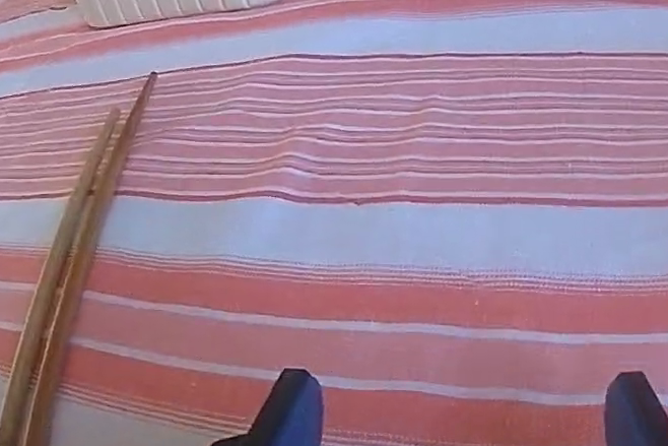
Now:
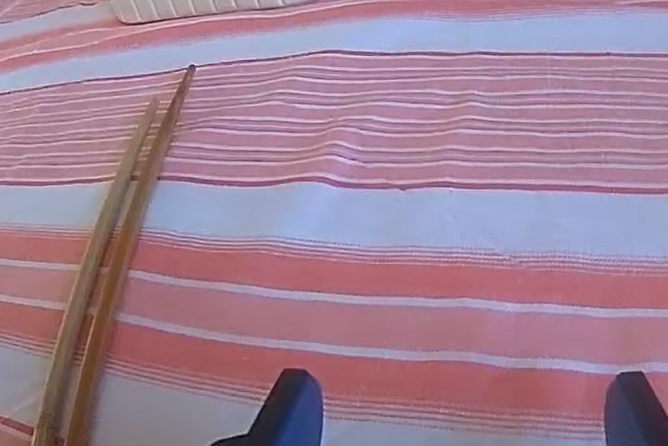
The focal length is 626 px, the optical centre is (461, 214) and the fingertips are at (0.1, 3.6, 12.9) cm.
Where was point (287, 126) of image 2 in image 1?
[245, 136]
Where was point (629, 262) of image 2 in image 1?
[594, 281]
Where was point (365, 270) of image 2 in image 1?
[318, 291]
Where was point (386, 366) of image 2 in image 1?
[337, 394]
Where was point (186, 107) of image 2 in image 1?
[146, 116]
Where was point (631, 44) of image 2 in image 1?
[606, 42]
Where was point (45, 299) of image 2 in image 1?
[4, 320]
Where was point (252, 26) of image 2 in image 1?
[216, 30]
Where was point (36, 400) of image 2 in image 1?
out of view
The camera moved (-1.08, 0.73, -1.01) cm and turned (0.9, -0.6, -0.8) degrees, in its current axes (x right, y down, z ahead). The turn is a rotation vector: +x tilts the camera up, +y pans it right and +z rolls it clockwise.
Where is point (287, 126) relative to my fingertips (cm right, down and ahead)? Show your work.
Same point in image 1: (245, 136)
Lens distortion: too large to triangulate
Estimated depth ≈ 23.6 cm
Right of the camera ≈ -6.8 cm
Down from the camera ≈ -3.5 cm
From the fingertips = (right, down, depth) - fingertips = (-6.8, -3.5, 23.6) - (0.1, 3.6, 12.9) = (-6.9, -7.1, 10.7) cm
Is that point where the fingertips would close? no
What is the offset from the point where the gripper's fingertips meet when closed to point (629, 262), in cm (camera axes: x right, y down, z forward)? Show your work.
Same point in image 1: (594, 281)
Lens distortion: small
With the camera's turn undone = (594, 281) rotated by (-0.9, 0.6, 0.8) degrees = (600, 293)
Parallax in y = 293 - 262 = 31 px
Pixels from centre = 293 - 214 = 79 px
Depth = (focal length · move down - pixels from centre · move ahead) / parallax = (626 · 0.73 - 79 · (-1.01)) / 31 = (456.98 - (-79.79)) / 31 = 536.77 / 31 = 17.3 cm
Right of the camera ≈ 4.8 cm
Down from the camera ≈ 1.4 cm
From the fingertips = (right, down, depth) - fingertips = (4.8, 1.4, 17.3) - (0.1, 3.6, 12.9) = (4.7, -2.2, 4.4) cm
Is that point where the fingertips would close? no
